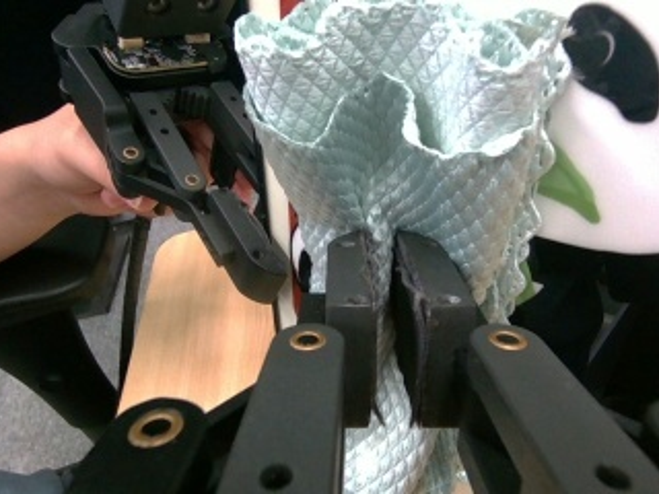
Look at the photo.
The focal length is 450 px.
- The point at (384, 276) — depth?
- Maybe 0.092 m.
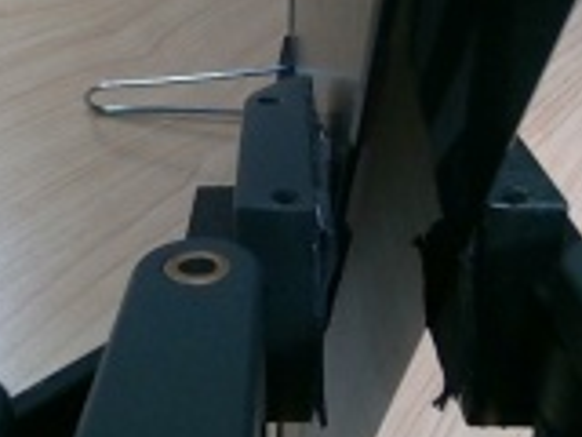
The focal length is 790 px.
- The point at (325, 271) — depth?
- Maybe 0.089 m.
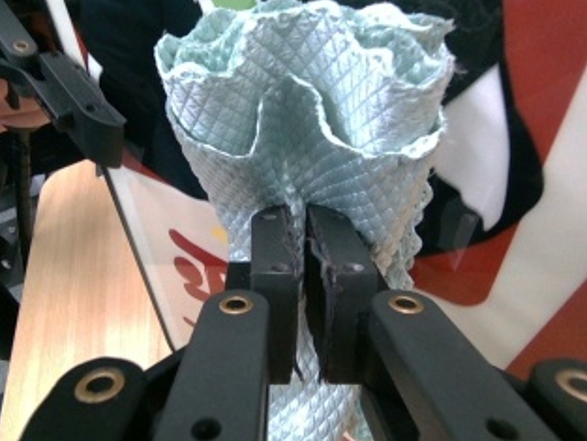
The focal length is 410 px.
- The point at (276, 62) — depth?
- Maybe 0.080 m.
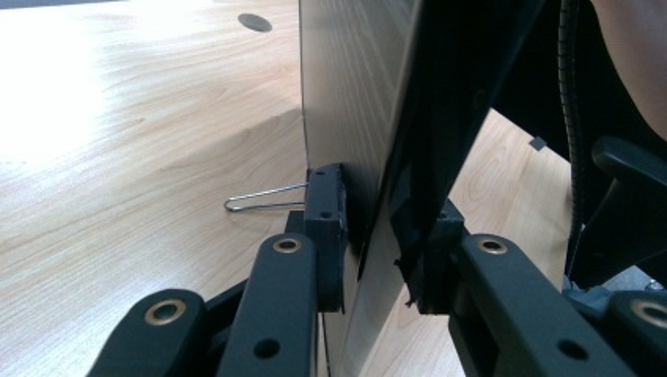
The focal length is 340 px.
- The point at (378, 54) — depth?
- Maybe 0.065 m.
